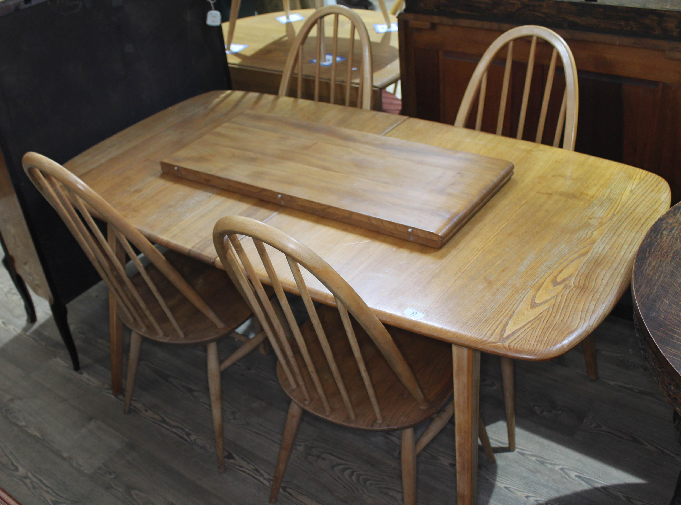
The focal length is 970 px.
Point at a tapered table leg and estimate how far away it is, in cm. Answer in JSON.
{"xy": [115, 327], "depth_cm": 257.4}
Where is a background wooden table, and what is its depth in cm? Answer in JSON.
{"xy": [280, 40], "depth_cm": 381.9}
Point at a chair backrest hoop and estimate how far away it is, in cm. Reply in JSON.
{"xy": [329, 281], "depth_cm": 180.8}
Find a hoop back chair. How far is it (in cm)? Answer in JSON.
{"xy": [566, 144], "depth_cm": 241.0}
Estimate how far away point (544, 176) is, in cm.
224.4
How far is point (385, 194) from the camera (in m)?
2.161
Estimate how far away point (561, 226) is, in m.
2.070
